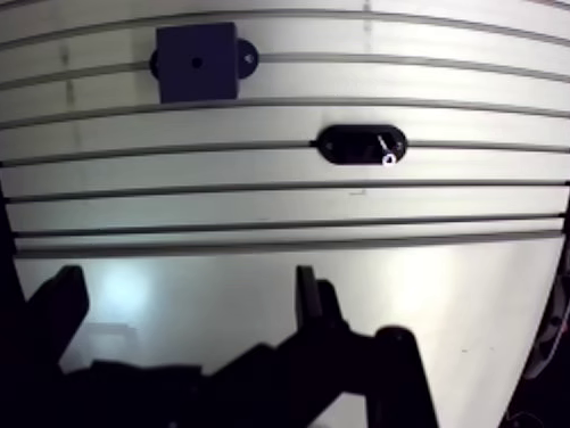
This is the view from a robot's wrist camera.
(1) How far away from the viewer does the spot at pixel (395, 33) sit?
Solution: 17.9 inches.
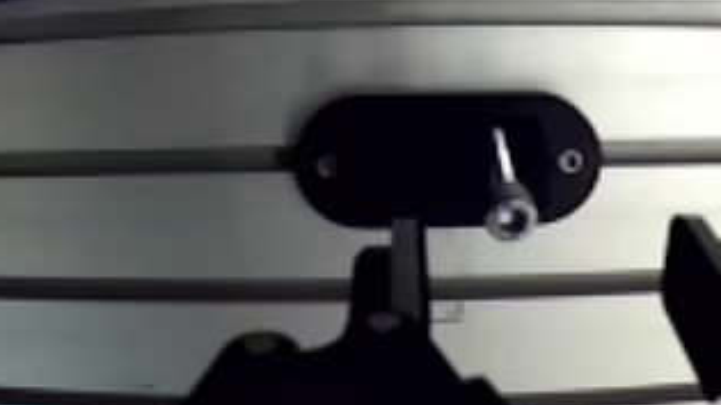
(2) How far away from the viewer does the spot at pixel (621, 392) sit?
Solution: 13.2 inches.
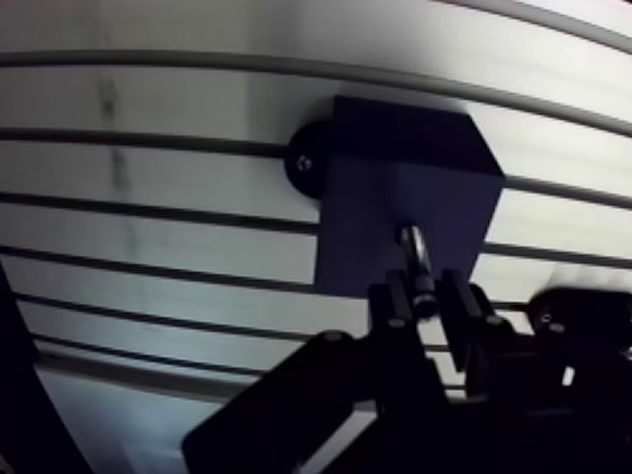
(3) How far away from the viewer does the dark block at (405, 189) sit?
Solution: 7.8 inches.
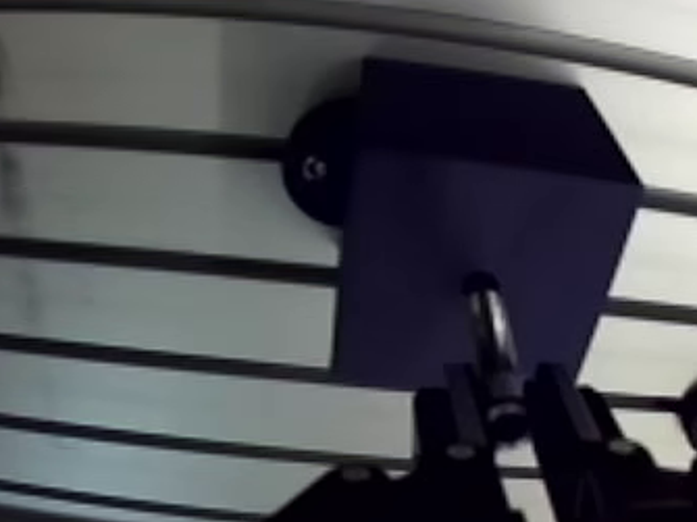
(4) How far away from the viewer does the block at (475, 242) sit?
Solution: 8.2 inches.
